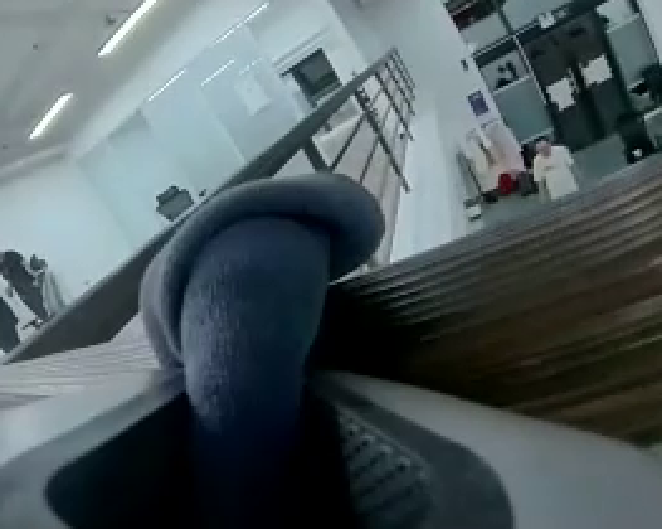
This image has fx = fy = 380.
Which lies at a shorter distance from the camera: the point at (x=270, y=401) or the point at (x=106, y=323)? The point at (x=270, y=401)
What's the camera's distance to the point at (x=499, y=104)? Approximately 7.07m
How far off is the point at (x=471, y=134) from whoever took this picture? Approximately 7.21m
am i right that the point at (x=225, y=467) is further from camera than the point at (x=557, y=8)
Yes or no? No
Tell me if the point at (x=487, y=94) is beyond 10m from the camera. Yes or no? No
Say how far the point at (x=487, y=94) is from the point at (x=557, y=8). Approximately 2.16m
How far apart are the point at (x=499, y=104) and the point at (x=270, y=401) in real space, point to point? Approximately 8.35m
